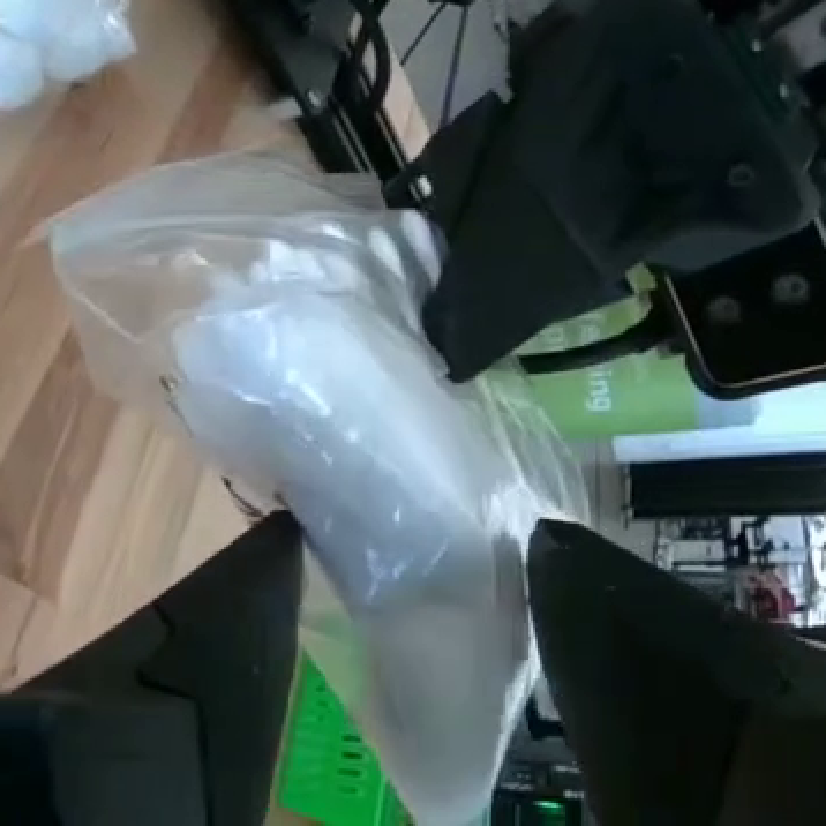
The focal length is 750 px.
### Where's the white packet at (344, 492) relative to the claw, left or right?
Left, no doubt.

